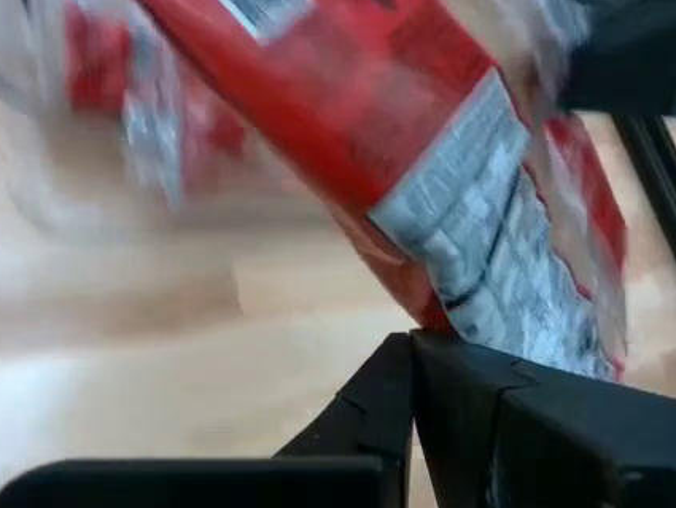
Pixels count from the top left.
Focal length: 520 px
Between the spot at column 89, row 421 and the bag located at column 487, row 214, the object deeper in the scene is the spot at column 89, row 421.
As for the spot at column 142, row 164 and the spot at column 624, row 50, the farther away is the spot at column 142, row 164.
The camera is separated from the spot at column 350, row 99 by 96 mm.
A straight line from the spot at column 48, row 303 to the bag located at column 487, row 214 would be 196 mm long.
Along the camera's viewing axis, the spot at column 48, row 303 is 226 mm out.
Along the camera's viewing axis, the spot at column 198, row 196 is 279 mm out.
